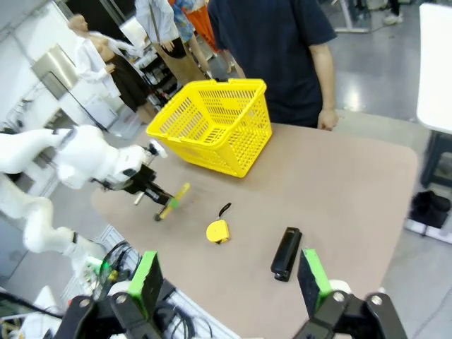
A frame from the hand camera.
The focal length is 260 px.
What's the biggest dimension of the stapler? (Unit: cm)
12.2 centimeters.
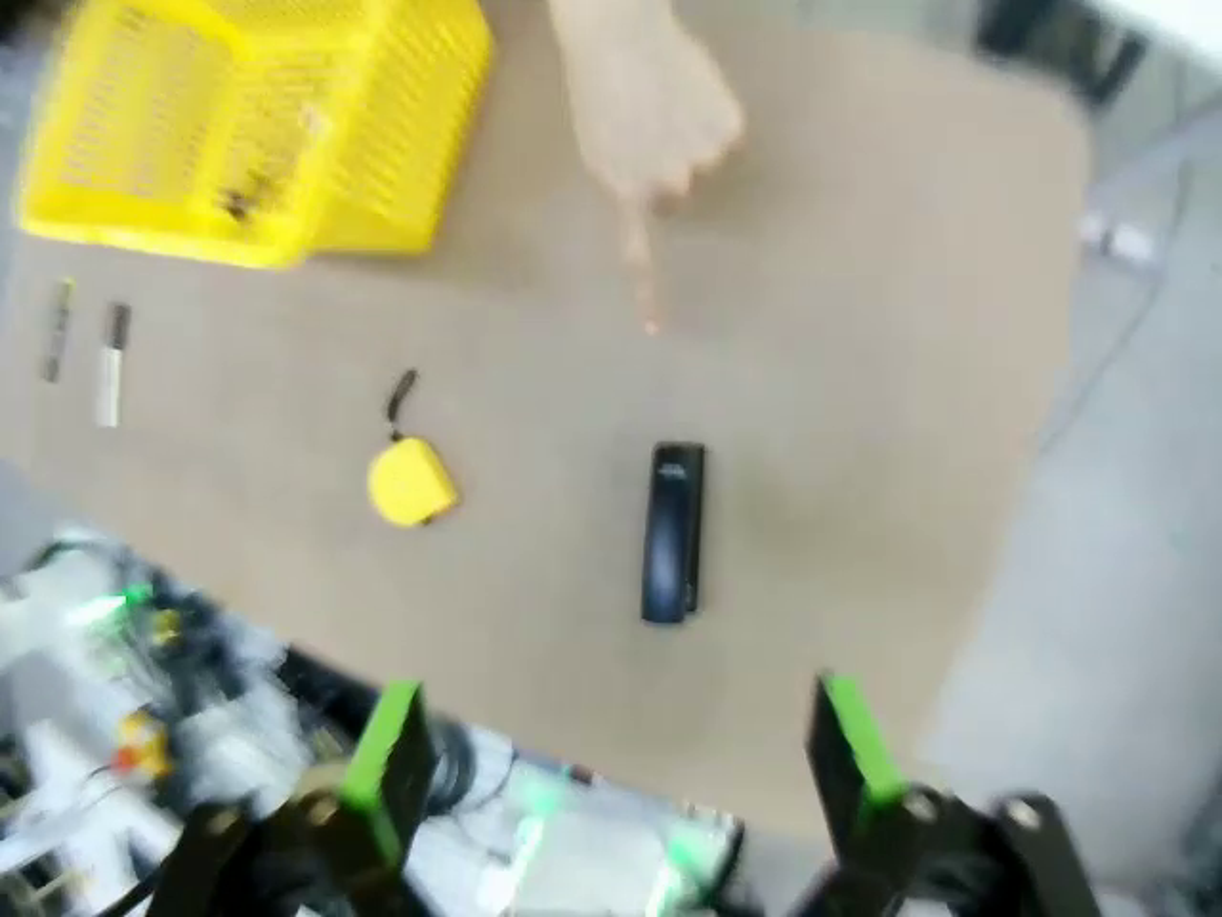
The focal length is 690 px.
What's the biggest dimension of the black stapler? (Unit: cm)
11.5 centimeters.
